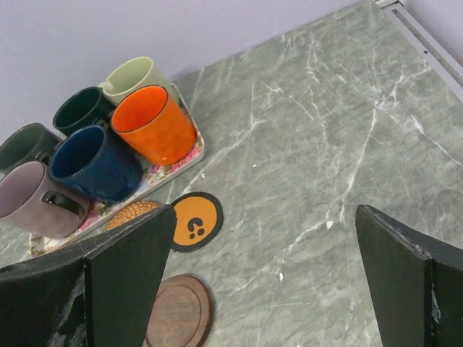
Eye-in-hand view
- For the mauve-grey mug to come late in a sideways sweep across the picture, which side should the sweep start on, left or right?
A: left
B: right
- B
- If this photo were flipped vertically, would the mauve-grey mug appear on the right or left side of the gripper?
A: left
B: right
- A
